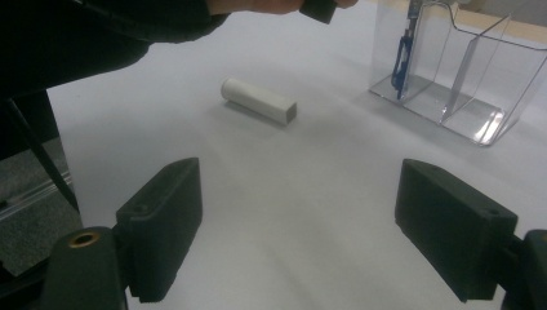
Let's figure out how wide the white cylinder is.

2.4 centimetres

